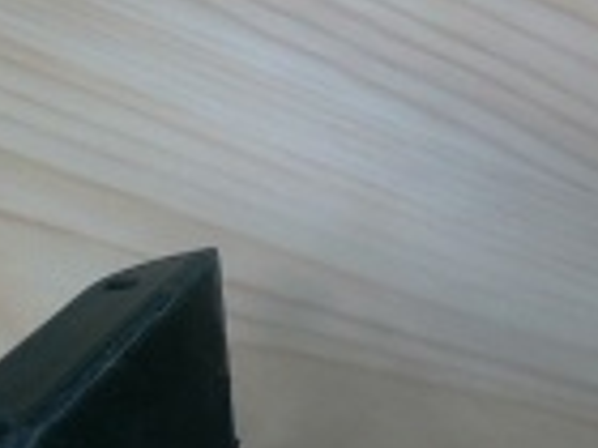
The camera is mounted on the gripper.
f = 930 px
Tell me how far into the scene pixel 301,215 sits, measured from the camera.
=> approximately 12.7 cm
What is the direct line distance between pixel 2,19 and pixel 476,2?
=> approximately 7.3 cm
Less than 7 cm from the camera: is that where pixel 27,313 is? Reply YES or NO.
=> NO
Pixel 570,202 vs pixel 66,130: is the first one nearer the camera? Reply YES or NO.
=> YES
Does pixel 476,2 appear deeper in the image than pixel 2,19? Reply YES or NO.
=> NO
